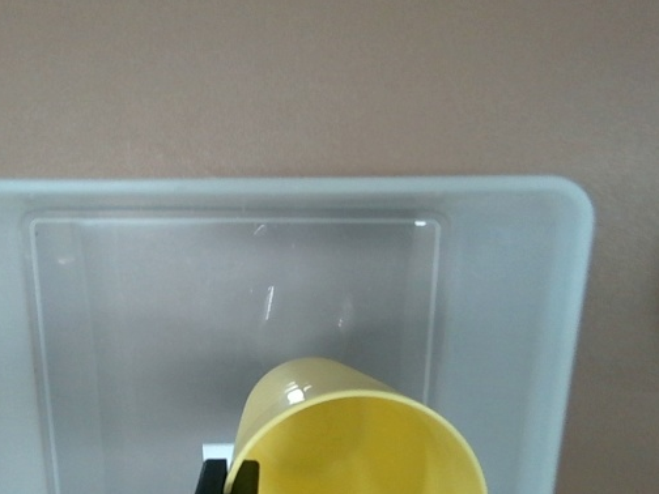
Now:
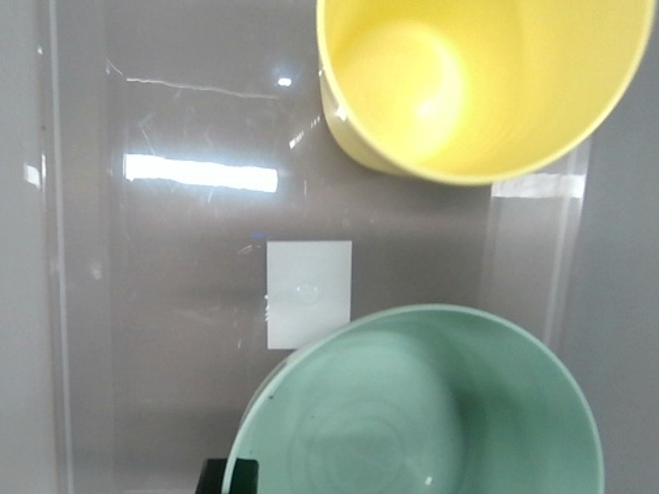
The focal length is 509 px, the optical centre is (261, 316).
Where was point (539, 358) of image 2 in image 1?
out of view
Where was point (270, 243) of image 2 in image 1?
[204, 444]
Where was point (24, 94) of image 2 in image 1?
[18, 349]
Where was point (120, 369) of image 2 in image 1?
out of view
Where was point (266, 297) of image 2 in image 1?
hidden
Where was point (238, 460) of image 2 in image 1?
on the gripper
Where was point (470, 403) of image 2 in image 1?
out of view
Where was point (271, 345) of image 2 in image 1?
out of view
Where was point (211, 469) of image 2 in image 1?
on the gripper
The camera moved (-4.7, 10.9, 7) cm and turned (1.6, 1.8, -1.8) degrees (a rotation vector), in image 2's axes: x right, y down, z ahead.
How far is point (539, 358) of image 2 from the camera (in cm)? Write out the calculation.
In image 1: out of view, so can't triangulate
Depth by eye ≈ 14.8 cm
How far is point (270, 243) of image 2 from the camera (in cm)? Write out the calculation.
In image 1: (204, 444)
Lens distortion: small
With the camera's turn undone = (204, 444) rotated by (-1.6, -1.8, 1.8) degrees = (183, 458)
Disparity in y = 458 - 243 = 215 px
Pixels from centre = 458 - 316 = 142 px
Depth = (focal length · move down - pixels from centre · move ahead) / disparity = (509 · 10.9 - 142 · 7) / 215 = (5548.1 - 994) / 215 = 4554.1 / 215 = 21.2 cm
